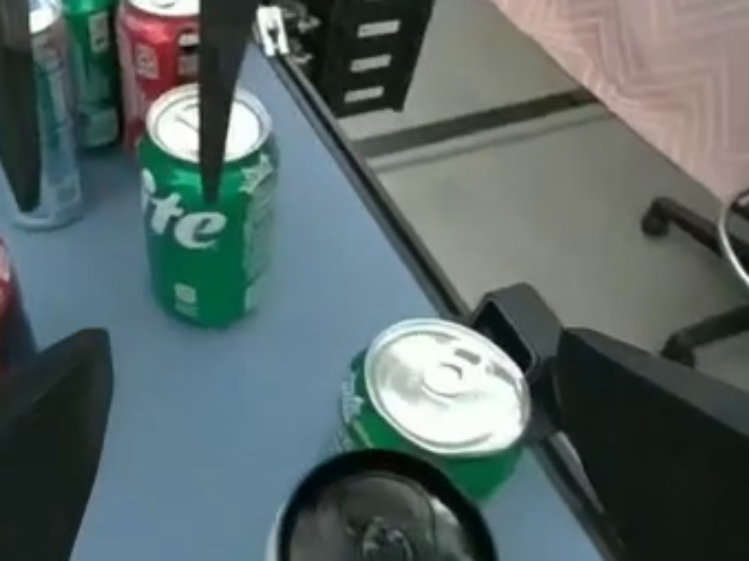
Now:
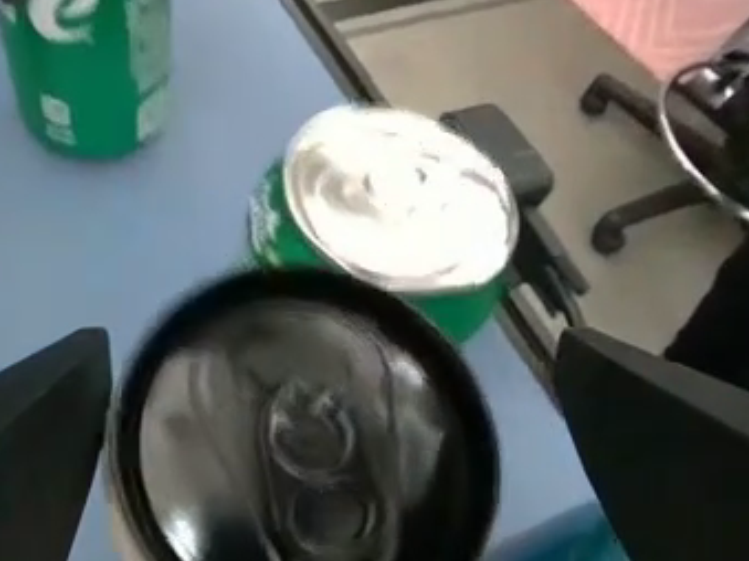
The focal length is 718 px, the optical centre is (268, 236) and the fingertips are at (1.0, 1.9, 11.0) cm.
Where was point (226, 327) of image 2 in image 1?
[335, 491]
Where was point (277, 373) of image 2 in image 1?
[366, 518]
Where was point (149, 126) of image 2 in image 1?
[251, 302]
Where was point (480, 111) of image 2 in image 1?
[515, 290]
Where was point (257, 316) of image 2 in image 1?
[353, 483]
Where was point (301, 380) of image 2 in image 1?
[381, 521]
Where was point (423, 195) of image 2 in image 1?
[461, 387]
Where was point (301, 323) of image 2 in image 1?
[380, 486]
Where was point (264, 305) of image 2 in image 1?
[356, 476]
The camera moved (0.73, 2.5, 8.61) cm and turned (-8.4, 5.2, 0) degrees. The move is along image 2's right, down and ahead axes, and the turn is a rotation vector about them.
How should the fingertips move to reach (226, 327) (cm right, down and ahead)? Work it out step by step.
Same point in image 1: (335, 491)
Lens distortion: small
Without the rotation = (335, 491) rotated by (8.4, -5.2, 0) degrees = (268, 377)
Disparity in y = 377 − 327 = 50 px
Pixels from centre = 377 − 236 = 141 px
Depth = (focal length × move down − pixels from centre × move ahead) ÷ disparity = (718 × 2.5 − 141 × 8.61) ÷ 50 = (1795 − 1214.01) ÷ 50 = 580.99 ÷ 50 = 11.6 cm
Right of the camera = (x − centre x) × depth ÷ focal length = (226 − 268) × 11.6 ÷ 718 = -0.7 cm
Down from the camera = (y − centre y) × depth ÷ focal length = (327 − 236) × 11.6 ÷ 718 = 1.5 cm
From the fingertips = (right, down, depth) − fingertips = (-0.7, 1.5, 11.6) − (1.0, 1.9, 11.0) = (-1.7, -0.4, 0.6) cm
Between the fingers? maybe
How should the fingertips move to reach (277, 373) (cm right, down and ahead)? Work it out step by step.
Same point in image 1: (366, 518)
Lens distortion: small, but there's too little parallax to triangulate reliably
Depth ≈ 10.9 cm
Right of the camera = (x − centre x) × depth ÷ focal length = (277 − 268) × 10.9 ÷ 718 = 0.1 cm
Down from the camera = (y − centre y) × depth ÷ focal length = (373 − 236) × 10.9 ÷ 718 = 2.1 cm
From the fingertips = (right, down, depth) − fingertips = (0.1, 2.1, 10.9) − (1.0, 1.9, 11.0) = (-0.9, 0.2, -0.1) cm
Between the fingers? yes
